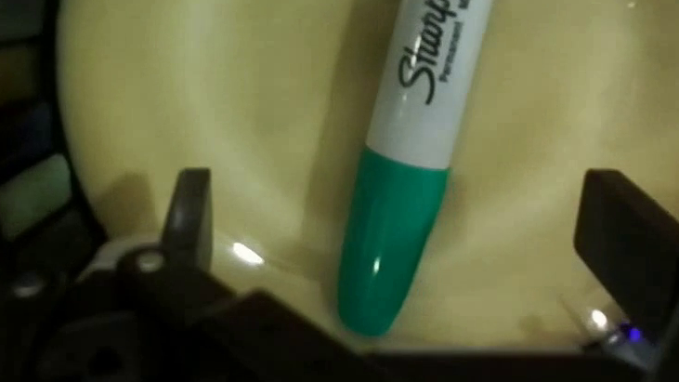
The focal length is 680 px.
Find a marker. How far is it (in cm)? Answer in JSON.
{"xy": [434, 63], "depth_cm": 16.6}
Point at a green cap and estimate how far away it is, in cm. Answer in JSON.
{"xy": [393, 240], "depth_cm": 17.8}
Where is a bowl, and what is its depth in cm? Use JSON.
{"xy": [6, 8], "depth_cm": 13.3}
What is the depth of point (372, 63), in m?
0.181
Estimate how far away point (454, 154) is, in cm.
18.9
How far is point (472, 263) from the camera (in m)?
0.193
